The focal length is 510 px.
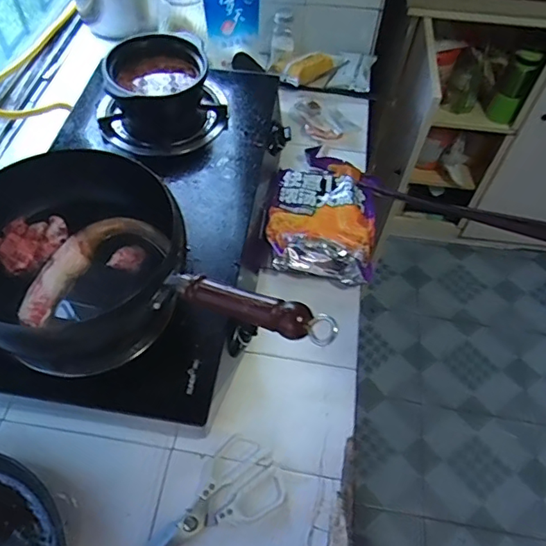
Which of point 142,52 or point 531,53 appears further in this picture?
point 531,53

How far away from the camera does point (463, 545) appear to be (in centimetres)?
124.1

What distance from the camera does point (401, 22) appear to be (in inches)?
47.47

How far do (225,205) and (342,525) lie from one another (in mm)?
455

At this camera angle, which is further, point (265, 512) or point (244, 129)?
point (244, 129)

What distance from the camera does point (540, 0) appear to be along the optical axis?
1.198 meters

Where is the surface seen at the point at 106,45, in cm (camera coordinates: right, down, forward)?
(-37.0, -50.2, 111.4)

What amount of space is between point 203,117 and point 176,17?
0.298 m

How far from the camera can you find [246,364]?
0.700 metres

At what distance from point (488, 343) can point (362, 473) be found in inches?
22.83

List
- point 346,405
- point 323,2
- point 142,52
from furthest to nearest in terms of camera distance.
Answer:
point 323,2, point 142,52, point 346,405

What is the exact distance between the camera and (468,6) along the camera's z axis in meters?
1.190

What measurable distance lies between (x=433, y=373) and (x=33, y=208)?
1.201 meters

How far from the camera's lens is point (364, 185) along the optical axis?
889mm

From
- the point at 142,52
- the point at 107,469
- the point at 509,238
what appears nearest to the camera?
the point at 107,469

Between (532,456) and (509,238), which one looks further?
(509,238)

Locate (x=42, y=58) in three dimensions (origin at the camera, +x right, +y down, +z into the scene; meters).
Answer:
(-0.490, -0.455, 1.058)

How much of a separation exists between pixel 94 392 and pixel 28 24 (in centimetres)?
95.6

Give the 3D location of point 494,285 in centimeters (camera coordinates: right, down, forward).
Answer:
(71.5, 4.0, 170.3)

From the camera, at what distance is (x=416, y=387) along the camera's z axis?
146.5 centimetres

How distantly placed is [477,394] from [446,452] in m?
0.201

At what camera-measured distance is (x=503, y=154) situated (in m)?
1.553

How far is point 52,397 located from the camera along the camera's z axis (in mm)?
589
